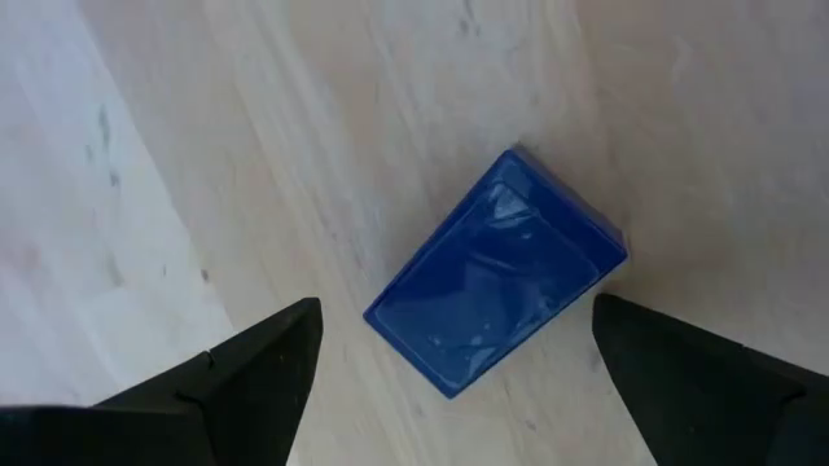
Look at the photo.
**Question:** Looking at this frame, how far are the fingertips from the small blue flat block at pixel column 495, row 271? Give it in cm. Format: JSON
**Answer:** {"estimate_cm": 2.5}

